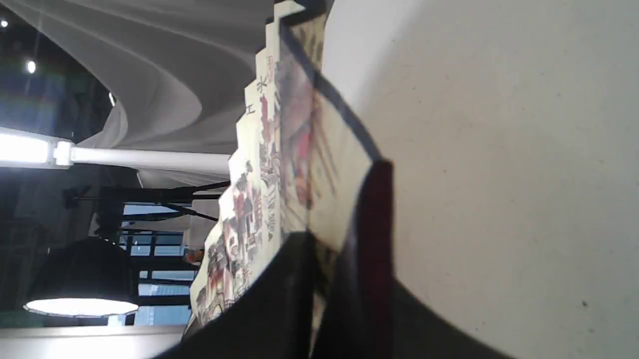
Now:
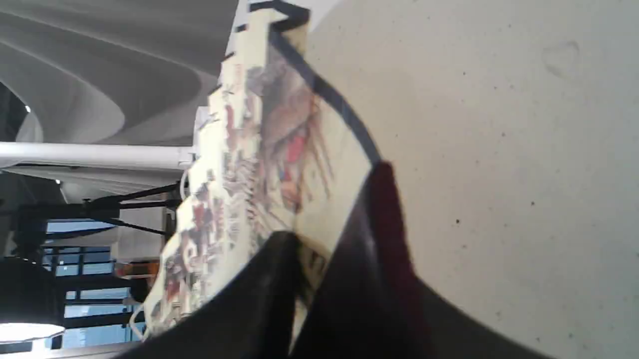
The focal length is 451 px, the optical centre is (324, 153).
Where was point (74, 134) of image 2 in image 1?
[155, 123]
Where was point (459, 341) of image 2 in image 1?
on the gripper
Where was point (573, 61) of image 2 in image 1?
out of view
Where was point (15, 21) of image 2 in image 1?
[108, 19]
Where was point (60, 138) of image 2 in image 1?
[143, 126]
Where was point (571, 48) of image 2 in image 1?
out of view
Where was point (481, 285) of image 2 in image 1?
out of view
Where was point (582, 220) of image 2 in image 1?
out of view
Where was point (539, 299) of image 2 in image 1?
out of view
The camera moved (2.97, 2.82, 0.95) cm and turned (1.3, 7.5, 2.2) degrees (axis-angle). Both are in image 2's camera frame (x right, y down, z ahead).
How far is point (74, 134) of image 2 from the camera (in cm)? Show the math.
Match in image 1: (155, 123)
Lens distortion: small
Corrected for the turn = (155, 123) rotated by (-1.3, -7.5, -2.2) degrees = (83, 140)
Parallax in x = 83 - 74 = 9 px, too small to triangulate
Depth by eye ≈ 213.9 cm
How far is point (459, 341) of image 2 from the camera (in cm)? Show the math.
Match in image 1: it moves with the camera, so can't triangulate
Depth by eye ≈ 6.5 cm
